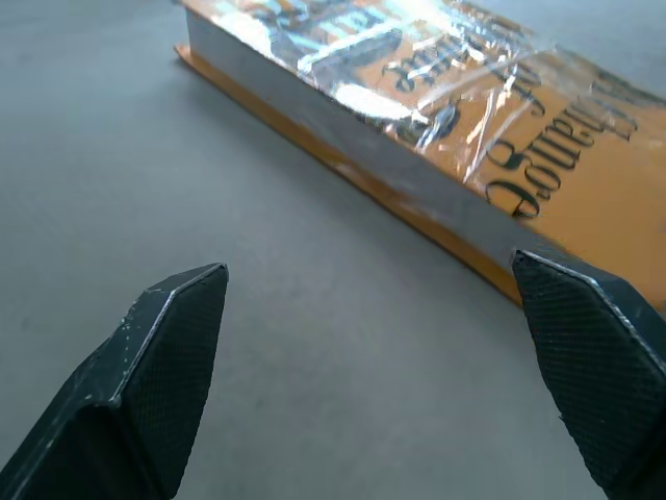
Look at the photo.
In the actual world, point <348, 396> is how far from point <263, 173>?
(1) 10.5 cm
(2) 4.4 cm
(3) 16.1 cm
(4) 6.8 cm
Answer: 1
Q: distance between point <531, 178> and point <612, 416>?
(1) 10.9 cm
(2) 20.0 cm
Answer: 1
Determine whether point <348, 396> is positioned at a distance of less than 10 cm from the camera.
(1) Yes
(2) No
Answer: 2
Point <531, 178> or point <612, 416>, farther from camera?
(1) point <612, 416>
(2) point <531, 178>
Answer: 2
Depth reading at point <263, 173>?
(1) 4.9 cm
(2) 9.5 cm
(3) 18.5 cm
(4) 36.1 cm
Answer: 3
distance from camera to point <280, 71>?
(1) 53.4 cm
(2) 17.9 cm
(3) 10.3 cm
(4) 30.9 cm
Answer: 2
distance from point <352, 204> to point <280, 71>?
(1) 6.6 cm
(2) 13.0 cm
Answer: 1
